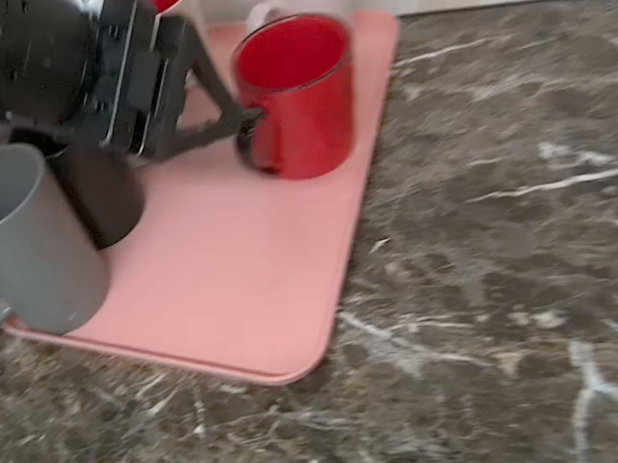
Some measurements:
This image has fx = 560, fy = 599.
estimated 3D distance, the black mug at (109, 191) to the spot at (264, 426) - 21.0 cm
Distance (the spot at (219, 210), the spot at (60, 36)) - 22.1 cm
